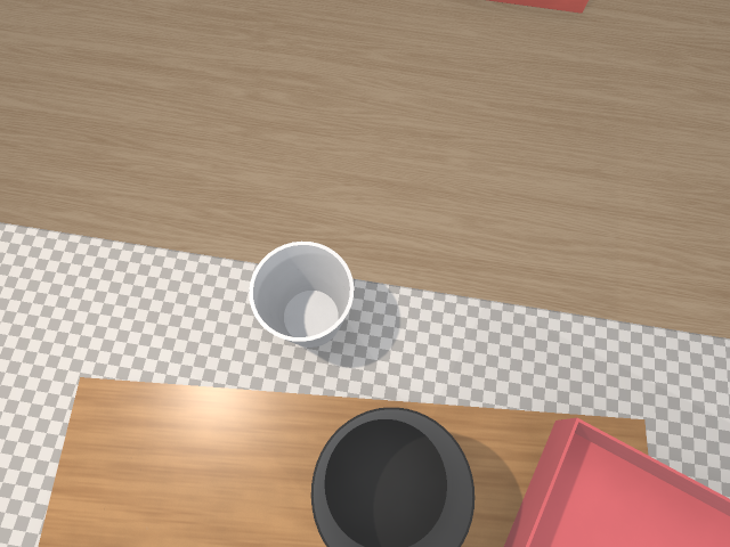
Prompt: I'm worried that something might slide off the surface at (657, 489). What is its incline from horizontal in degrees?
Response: 0

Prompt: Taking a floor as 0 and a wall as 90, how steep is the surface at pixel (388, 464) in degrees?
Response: 0

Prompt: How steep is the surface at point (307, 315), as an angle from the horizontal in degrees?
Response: 0

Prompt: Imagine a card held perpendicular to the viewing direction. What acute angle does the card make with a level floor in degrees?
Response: 19

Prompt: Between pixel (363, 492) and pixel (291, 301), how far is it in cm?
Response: 17.3

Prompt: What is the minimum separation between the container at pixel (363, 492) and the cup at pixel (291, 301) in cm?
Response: 6.2

